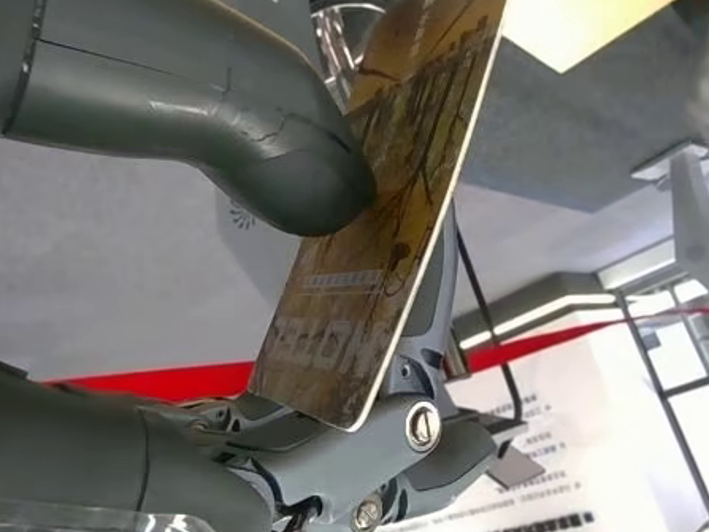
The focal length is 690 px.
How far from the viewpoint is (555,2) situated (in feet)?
1.665

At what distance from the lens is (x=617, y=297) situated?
526.9cm

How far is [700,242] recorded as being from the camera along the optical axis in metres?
3.288

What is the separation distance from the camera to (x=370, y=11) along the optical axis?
5.136 ft

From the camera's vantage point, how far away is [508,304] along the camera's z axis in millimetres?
4984
